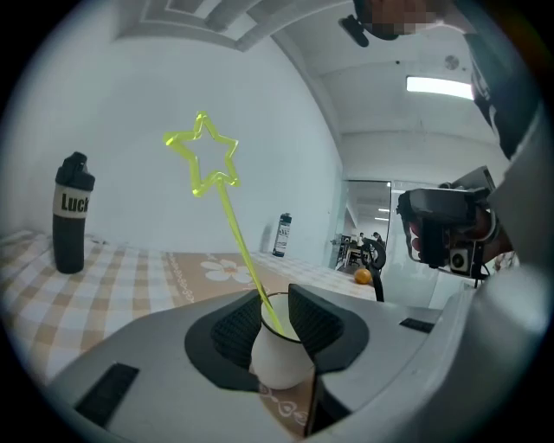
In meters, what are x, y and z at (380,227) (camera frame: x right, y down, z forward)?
(2.227, 0.150, 2.401)

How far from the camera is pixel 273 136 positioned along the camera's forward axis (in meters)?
0.748

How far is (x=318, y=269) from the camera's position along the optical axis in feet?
2.065

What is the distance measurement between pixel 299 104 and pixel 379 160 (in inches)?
95.97

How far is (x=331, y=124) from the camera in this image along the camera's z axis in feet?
7.027

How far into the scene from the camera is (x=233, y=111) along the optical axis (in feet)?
1.659

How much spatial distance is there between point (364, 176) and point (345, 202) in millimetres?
745

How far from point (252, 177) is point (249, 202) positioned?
13.5 centimetres

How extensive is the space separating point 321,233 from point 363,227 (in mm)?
1694

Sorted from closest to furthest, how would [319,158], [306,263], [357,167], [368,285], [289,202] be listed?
[368,285] < [306,263] < [289,202] < [319,158] < [357,167]

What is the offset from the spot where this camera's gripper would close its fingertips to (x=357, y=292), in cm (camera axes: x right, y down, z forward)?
(27.8, 20.3, 28.4)

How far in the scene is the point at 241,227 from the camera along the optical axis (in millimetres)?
649

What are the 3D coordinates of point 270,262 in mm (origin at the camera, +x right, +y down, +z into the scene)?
(-33, 193, 587)

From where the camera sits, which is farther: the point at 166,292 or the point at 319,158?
the point at 319,158

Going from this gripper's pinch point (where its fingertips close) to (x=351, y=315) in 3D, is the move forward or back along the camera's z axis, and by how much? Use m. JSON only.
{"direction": "back", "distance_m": 0.056}

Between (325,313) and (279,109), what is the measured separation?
1084mm

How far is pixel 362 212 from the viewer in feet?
8.877

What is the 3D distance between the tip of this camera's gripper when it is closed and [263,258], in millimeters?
555

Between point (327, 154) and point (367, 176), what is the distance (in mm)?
1499

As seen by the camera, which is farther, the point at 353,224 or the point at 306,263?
the point at 353,224

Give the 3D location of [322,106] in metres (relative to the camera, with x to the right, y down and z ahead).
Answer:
(0.760, -1.941, 1.728)

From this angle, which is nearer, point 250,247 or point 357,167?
point 250,247

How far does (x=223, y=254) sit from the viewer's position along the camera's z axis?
0.546 metres

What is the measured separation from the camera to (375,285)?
47.3 cm

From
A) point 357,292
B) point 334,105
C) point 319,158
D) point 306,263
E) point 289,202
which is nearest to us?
point 357,292

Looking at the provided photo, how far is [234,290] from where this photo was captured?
0.941 feet

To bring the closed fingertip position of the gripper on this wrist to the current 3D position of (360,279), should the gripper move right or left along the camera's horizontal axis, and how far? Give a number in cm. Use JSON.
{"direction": "right", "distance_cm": 35.2}
